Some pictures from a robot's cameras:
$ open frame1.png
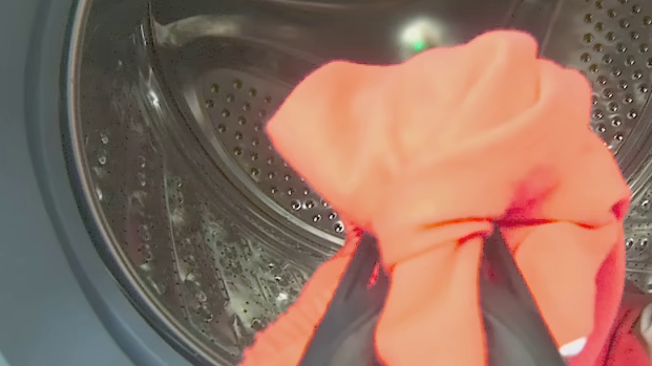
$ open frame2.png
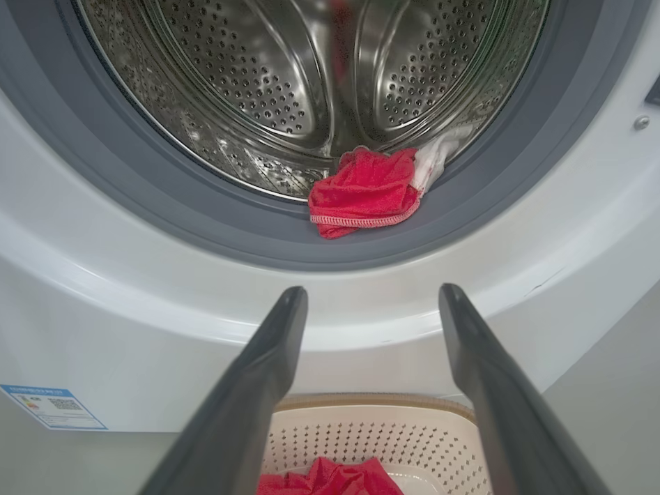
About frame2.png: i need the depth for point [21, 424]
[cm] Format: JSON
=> {"estimate_cm": 44}
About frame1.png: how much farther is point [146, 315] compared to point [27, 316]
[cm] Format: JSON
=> {"estimate_cm": 7}
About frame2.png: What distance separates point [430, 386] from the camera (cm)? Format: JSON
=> {"estimate_cm": 36}
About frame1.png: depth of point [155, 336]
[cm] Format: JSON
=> {"estimate_cm": 27}
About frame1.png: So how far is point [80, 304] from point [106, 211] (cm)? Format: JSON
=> {"estimate_cm": 5}
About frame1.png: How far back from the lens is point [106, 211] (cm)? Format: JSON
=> {"estimate_cm": 26}
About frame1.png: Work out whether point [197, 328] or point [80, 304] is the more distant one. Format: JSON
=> {"estimate": "point [197, 328]"}
